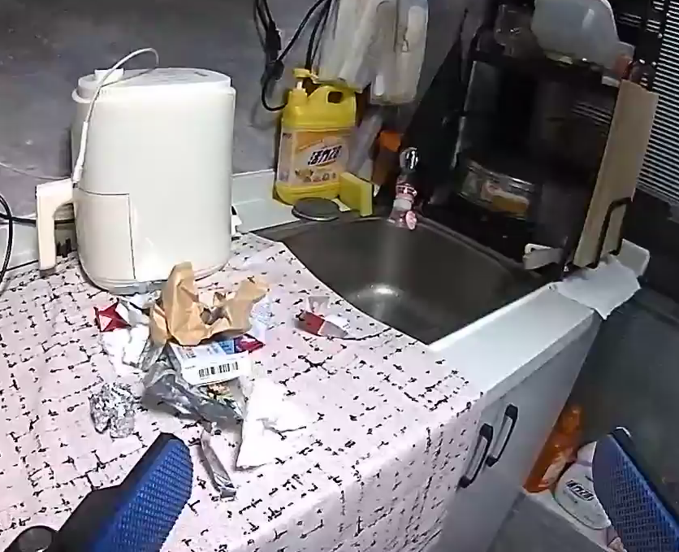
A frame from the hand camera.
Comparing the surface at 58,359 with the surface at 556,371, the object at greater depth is the surface at 556,371.
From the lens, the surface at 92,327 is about 53cm away.
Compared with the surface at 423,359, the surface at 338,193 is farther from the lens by 42cm.
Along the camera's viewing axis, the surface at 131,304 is 51cm out.
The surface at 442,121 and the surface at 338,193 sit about 25cm from each other.
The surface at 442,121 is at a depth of 95cm.
